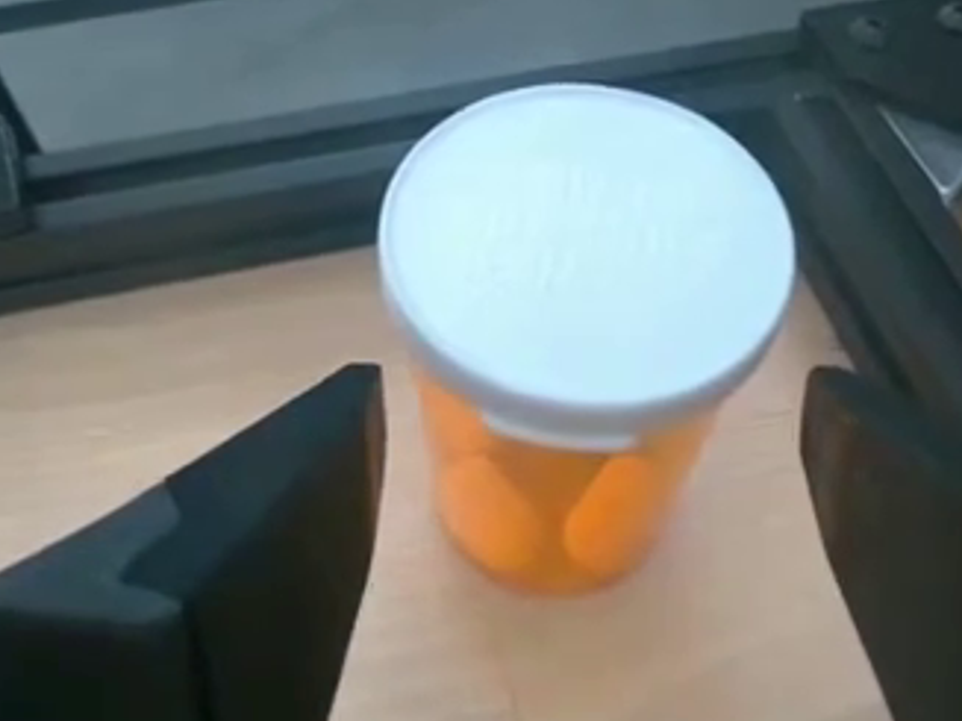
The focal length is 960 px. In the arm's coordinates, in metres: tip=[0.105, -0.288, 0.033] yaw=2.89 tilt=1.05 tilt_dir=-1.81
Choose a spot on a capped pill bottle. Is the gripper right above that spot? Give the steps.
Capped pill bottle: pixel (586, 336)
Where the gripper would land: (600, 424)
Gap right in the image ≈ -0.002 m
Gap up in the image ≈ 0.004 m
Image right, in the arm's axes = (cos(yaw), sin(yaw)) = (cos(2.89), sin(2.89)) = (-0.969, 0.249)
Image up, in the arm's axes = (-sin(yaw), cos(yaw)) = (-0.249, -0.969)
Move = gap right × image right + gap up × image up = -0.002 × (-0.969, 0.249) + 0.004 × (-0.249, -0.969) = (0.001, -0.004) m
Target = tip + move = (0.105, -0.288) + (0.001, -0.004) = (0.106, -0.292) m
Length of the move = √(0.001² + (-0.004)²) = 0.004 m
Lined up (within 0.02 m)? 0.004 < 0.02, so yes
